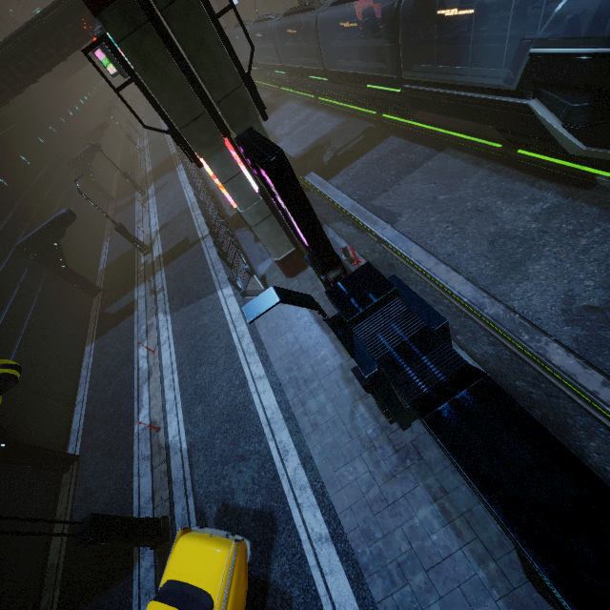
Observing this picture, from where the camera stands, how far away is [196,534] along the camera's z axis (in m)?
7.10

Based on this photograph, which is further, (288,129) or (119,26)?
(288,129)

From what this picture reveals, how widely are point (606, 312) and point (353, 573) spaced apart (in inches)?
364

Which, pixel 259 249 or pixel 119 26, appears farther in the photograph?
pixel 259 249

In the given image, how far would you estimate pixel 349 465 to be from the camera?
7.82 m

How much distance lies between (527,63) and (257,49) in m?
31.3

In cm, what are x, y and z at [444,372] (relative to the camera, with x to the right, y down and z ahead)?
(215, 104, 471)

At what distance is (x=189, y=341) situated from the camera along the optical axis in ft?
44.5

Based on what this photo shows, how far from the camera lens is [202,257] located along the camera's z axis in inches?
687

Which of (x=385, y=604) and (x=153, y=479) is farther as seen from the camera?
(x=153, y=479)

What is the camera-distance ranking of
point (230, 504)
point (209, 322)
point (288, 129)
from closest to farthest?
point (230, 504), point (209, 322), point (288, 129)

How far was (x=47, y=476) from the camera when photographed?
1176 cm

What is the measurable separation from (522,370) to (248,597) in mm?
8872

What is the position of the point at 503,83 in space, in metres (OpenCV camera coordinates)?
(6.73, -7.50, 10.33)

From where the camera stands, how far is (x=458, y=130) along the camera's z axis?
48.4 feet

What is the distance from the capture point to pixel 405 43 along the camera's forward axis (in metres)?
14.0

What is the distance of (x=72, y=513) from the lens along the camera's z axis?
1079 cm

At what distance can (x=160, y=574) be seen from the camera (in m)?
8.26

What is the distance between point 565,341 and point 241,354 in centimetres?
1017

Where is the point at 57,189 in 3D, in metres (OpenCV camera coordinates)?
(-20.60, -9.65, 25.41)

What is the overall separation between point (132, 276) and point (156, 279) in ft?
9.82

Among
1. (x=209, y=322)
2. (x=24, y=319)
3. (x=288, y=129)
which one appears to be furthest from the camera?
(x=288, y=129)

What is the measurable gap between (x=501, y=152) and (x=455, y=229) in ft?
15.1
